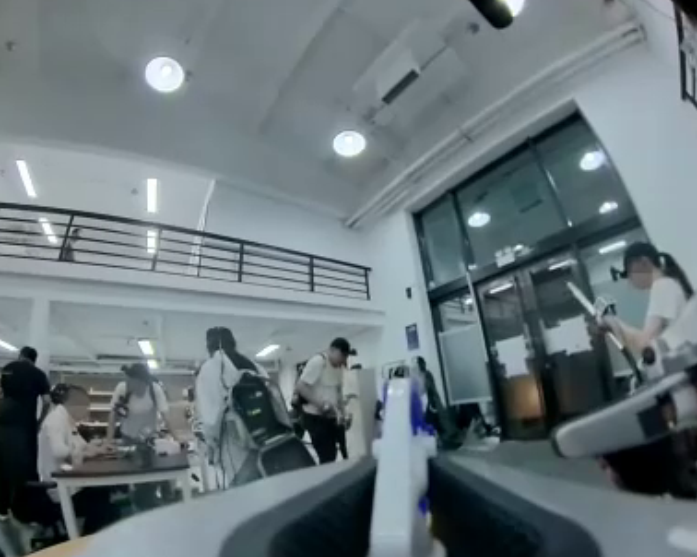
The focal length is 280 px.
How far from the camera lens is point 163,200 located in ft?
13.865

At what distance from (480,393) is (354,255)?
9.695 feet

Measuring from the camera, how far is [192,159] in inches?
137.94

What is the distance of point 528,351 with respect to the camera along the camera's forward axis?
2709mm

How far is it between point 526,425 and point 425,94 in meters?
4.356

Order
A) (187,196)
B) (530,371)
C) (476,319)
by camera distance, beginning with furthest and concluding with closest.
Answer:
(187,196) → (476,319) → (530,371)

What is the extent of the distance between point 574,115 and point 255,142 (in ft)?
14.149

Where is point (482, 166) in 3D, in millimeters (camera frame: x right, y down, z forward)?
(1792, -1600, 3525)

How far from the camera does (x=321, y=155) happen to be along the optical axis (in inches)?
174.12

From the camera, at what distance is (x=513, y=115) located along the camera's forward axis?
300.8 cm

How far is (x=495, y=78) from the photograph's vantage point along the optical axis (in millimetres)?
3011

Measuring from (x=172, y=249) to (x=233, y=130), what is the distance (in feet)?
6.406

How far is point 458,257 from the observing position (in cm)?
379.9

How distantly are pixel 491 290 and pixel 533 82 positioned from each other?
2621 millimetres

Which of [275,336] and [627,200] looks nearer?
[627,200]

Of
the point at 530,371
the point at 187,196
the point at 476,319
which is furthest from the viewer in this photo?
the point at 187,196

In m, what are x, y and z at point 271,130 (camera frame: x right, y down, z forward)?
(-1.141, -2.187, 3.940)

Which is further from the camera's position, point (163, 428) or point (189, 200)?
point (189, 200)

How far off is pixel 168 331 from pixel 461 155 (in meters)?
4.520

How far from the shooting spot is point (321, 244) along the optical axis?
447.8 cm

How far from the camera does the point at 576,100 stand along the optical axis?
238.4 centimetres

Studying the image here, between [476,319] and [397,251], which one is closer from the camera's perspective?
[476,319]

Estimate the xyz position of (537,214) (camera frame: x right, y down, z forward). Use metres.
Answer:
(2.227, -0.839, 2.903)
